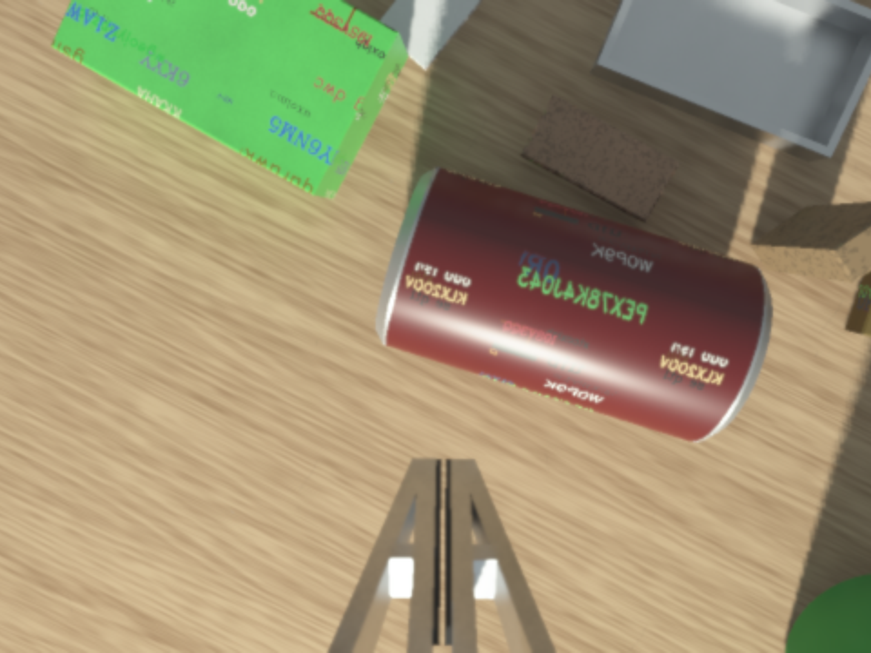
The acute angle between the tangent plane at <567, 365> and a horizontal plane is 30 degrees.
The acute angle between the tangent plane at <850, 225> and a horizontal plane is 89 degrees.
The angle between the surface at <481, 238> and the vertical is 65 degrees.
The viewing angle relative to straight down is 9 degrees.
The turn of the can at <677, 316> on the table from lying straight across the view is 17 degrees.
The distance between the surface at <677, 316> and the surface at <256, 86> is 0.161 metres.
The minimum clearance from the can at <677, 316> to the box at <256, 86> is 0.031 metres.
